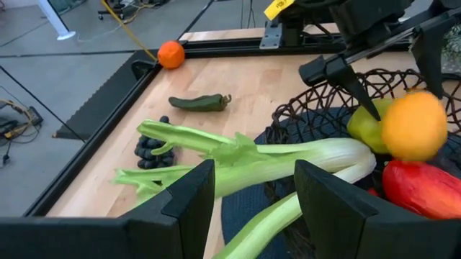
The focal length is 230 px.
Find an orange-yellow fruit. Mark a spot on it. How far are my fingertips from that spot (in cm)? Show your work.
Where the fingertips would meet: pixel (254, 172), depth ≈ 11.0 cm
Orange-yellow fruit: pixel (413, 130), depth ≈ 23.9 cm
Ahead = object depth - fingertip depth = 23.9 - 11.0 = 12.9 cm
Right of the fingertips ≈ 17.8 cm
Down from the fingertips ≈ -2.0 cm
Straight-line distance = √(ahead² + right² + down²) = √(12.9² + 17.8² + (-2.0)²) = 22.1 cm
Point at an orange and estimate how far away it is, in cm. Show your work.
Pixel: (171, 54)
Edge pixels: (171, 41), (171, 68)
Size in the image = 68 - 41 = 27 px
Physical size ≈ 7.2 cm
Distance from the camera = focal length × physical size / size in the image = 230 × 7.2 / 27 = 61.3 cm
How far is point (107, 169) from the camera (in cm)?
42.7
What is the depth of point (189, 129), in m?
0.209
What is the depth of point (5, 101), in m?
2.305
